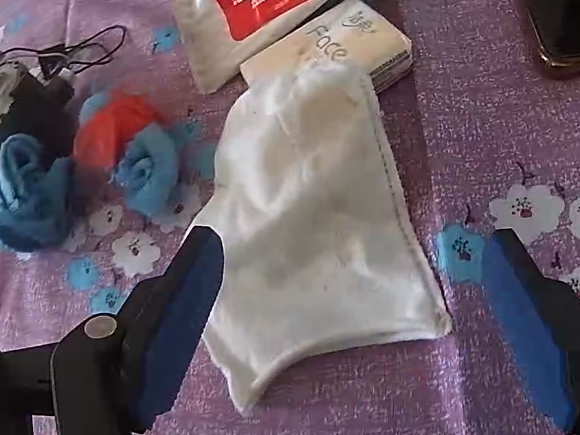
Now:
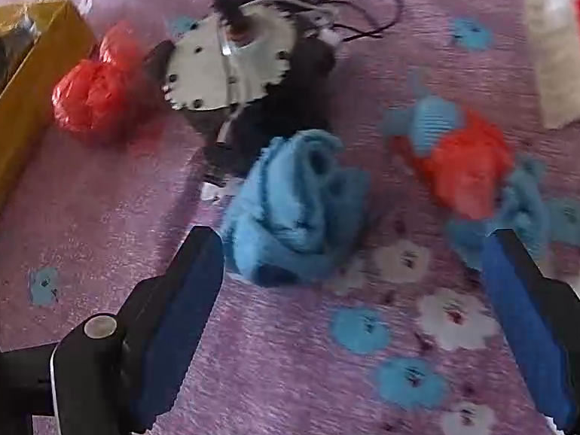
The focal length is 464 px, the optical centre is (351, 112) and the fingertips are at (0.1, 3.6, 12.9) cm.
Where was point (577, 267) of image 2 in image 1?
[211, 195]
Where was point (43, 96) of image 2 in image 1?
out of view
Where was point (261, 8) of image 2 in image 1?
[6, 65]
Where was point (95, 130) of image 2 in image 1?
out of view
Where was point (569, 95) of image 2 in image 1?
[218, 62]
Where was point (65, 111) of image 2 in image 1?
out of view
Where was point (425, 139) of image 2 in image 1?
[84, 124]
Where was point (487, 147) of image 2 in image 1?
[114, 116]
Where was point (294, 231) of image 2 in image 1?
[13, 203]
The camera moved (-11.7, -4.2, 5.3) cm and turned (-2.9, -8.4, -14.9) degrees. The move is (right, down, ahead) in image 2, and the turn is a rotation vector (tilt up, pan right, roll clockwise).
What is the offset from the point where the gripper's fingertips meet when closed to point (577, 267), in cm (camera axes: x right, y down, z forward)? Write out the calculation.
Same point in image 1: (211, 195)
Lens distortion: too large to triangulate
Depth ~ 14.8 cm
Right of the camera ~ 8.2 cm
Down from the camera ~ 5.7 cm
Offset = (right, down, depth) - fingertips = (8.2, 5.7, 14.8) - (0.1, 3.6, 12.9) = (8.1, 2.1, 1.9) cm
Between the fingers? no
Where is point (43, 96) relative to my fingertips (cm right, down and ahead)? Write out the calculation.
Same point in image 1: out of view, so can't triangulate
Depth ~ 24.5 cm
Right of the camera ~ -19.4 cm
Down from the camera ~ -1.0 cm
Offset = (right, down, depth) - fingertips = (-19.4, -1.0, 24.5) - (0.1, 3.6, 12.9) = (-19.5, -4.6, 11.6) cm
Between the fingers? no
